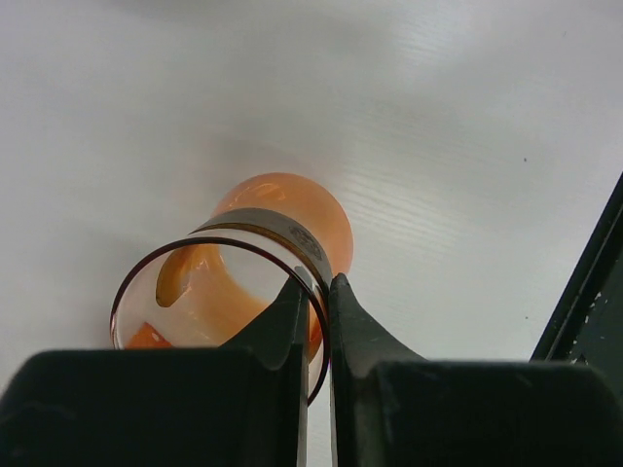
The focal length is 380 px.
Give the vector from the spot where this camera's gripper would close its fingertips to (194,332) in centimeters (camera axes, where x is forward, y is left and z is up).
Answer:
(2.4, 5.7, -2.6)

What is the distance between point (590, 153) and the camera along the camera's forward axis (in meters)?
0.292

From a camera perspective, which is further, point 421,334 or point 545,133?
point 421,334

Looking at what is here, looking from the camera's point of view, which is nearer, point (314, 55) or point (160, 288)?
point (160, 288)

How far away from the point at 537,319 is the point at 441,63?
0.228 metres

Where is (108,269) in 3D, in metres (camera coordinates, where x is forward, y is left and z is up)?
(0.304, 0.168, -0.029)

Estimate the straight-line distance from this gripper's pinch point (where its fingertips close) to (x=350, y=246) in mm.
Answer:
156

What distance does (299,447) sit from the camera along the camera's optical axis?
0.073m

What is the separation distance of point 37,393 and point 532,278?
0.351 metres

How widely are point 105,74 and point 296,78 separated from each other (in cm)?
13.6

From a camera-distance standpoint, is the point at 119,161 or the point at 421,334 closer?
the point at 119,161

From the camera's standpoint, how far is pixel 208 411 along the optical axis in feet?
0.101

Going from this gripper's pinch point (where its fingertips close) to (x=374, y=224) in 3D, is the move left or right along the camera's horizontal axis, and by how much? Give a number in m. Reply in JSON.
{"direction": "right", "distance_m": 0.045}

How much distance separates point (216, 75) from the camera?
27.1 cm

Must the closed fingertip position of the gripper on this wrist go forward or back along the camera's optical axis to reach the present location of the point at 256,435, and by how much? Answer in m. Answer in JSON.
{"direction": "back", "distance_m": 0.111}

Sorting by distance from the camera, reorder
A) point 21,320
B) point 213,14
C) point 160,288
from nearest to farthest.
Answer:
point 160,288 < point 213,14 < point 21,320

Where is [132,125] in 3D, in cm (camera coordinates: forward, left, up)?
(27.8, 13.5, 8.0)

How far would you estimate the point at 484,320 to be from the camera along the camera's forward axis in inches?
12.78

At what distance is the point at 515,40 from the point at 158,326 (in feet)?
0.974

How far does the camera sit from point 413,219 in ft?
0.988

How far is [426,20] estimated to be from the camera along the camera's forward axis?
0.872 ft

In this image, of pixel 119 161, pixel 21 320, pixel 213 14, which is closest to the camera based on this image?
pixel 213 14

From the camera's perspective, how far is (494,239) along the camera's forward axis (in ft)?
1.007

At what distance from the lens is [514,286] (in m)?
0.318

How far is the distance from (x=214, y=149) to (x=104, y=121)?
0.269 ft

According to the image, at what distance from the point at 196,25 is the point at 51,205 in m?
0.175

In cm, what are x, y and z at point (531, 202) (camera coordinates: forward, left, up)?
(30.0, -17.1, 2.5)
